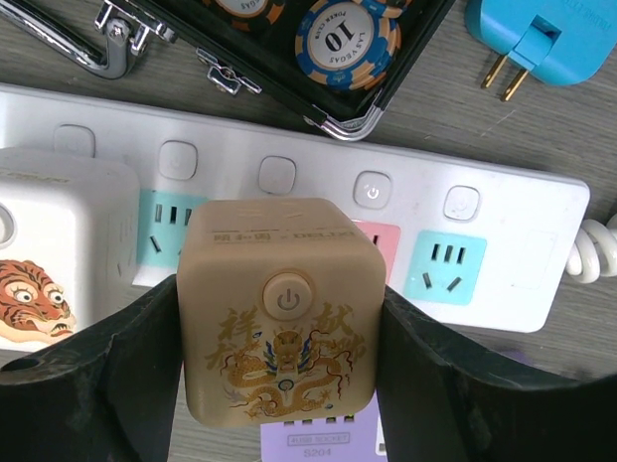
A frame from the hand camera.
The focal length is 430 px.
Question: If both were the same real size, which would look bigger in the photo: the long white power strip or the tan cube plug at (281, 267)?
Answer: the tan cube plug

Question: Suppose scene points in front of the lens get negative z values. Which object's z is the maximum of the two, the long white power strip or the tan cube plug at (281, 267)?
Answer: the tan cube plug

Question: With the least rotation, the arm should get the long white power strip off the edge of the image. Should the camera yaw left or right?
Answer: left

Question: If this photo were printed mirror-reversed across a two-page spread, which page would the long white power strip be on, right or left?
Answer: left

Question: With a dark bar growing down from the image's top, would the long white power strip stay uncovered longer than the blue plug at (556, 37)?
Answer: yes

